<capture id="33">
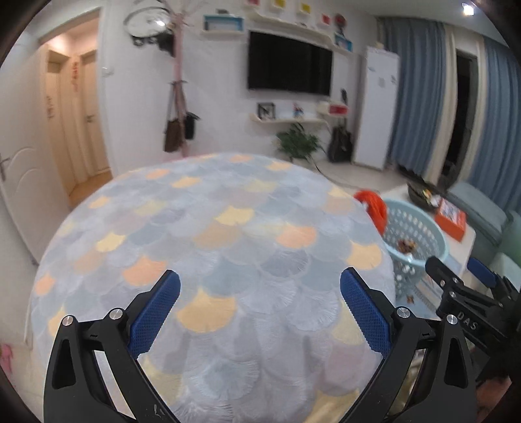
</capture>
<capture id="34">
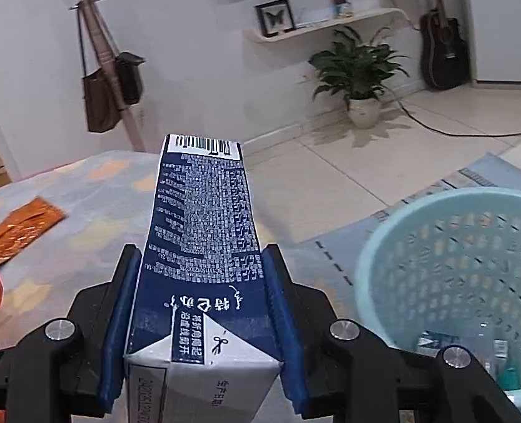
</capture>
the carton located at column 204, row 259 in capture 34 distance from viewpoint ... 0.109 m
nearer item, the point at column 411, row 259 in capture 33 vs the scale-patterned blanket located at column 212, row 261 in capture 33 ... the scale-patterned blanket located at column 212, row 261 in capture 33
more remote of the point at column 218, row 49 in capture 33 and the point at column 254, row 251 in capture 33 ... the point at column 218, row 49 in capture 33
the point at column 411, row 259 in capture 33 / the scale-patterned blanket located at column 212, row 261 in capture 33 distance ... 0.356 m
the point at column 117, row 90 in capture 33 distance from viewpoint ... 1.056 m
